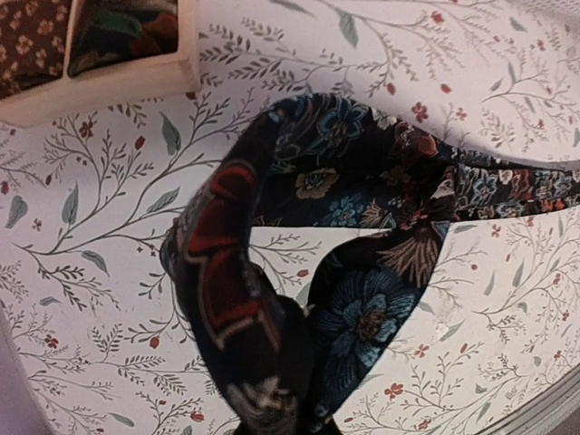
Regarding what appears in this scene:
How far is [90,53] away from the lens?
0.132 m

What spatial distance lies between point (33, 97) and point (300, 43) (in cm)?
19.3

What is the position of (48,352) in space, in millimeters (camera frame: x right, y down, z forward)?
(-212, 123, 199)

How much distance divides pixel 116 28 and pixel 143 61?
1.05 inches

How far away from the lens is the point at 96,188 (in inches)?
7.82

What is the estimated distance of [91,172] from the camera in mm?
197

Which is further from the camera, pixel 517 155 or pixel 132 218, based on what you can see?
pixel 517 155

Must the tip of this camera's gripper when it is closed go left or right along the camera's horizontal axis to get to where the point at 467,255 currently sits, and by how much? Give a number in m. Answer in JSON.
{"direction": "right", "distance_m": 0.162}

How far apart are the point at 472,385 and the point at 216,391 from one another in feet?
0.882

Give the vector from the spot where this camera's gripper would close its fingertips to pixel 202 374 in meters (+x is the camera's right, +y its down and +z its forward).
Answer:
(-0.068, 0.078, 0.126)

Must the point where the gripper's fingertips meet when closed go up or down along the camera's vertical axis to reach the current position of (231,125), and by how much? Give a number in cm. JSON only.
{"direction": "up", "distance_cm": 11.4}

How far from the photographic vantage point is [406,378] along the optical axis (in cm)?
24.6

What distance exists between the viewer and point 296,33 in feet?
0.693

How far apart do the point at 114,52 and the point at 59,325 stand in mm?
217

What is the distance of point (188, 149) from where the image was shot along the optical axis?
0.679 ft

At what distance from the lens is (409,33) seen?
8.82 inches

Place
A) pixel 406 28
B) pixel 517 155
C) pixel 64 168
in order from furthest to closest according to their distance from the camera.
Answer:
pixel 517 155 > pixel 406 28 > pixel 64 168

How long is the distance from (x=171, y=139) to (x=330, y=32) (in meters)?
0.148

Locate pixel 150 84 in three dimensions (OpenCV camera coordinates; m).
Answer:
(-0.087, -0.082, 0.173)

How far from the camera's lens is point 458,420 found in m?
0.264

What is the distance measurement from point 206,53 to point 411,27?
17.7 cm

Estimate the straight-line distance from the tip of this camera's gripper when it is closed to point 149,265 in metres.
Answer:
0.153

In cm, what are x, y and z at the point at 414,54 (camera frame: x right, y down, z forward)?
(10.9, -13.6, 22.6)

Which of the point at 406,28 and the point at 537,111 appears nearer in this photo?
the point at 406,28

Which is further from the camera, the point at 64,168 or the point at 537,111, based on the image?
the point at 537,111

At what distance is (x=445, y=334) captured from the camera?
0.815ft

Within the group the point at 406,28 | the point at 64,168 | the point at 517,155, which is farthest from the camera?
the point at 517,155
